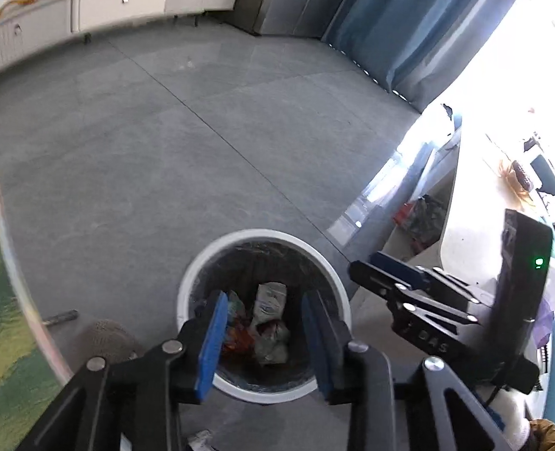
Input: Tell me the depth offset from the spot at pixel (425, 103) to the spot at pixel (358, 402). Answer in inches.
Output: around -69.0 inches
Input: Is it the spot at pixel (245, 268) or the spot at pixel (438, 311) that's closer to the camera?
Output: the spot at pixel (438, 311)
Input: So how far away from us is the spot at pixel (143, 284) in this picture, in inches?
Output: around 20.6 inches
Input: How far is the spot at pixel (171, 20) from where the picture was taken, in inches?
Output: around 53.0 inches
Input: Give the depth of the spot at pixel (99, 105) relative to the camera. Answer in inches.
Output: around 29.3 inches
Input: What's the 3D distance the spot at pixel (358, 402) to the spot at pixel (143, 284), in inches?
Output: around 22.6 inches
